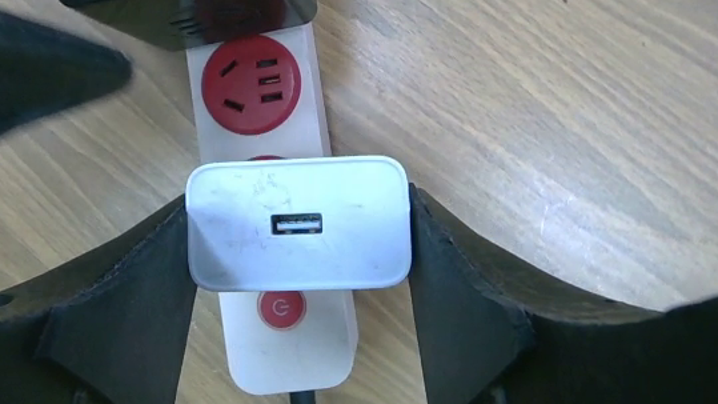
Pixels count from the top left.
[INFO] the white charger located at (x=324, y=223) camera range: 5.1 inches
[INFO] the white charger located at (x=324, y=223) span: 2.1 inches
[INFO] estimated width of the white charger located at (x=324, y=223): 1.2 inches
